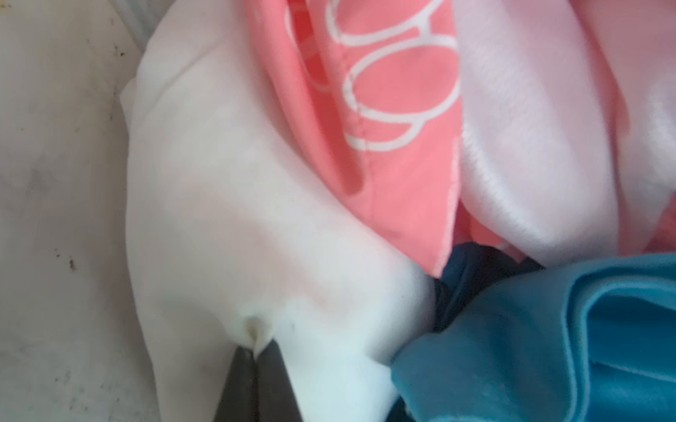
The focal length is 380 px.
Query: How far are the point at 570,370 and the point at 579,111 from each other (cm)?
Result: 7.2 cm
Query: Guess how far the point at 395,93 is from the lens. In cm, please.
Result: 8.3 cm
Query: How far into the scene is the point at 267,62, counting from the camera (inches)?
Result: 3.3 in
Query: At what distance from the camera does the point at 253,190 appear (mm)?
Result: 94 mm
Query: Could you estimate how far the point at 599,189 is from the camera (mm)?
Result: 142 mm
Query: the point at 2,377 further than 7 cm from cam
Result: yes
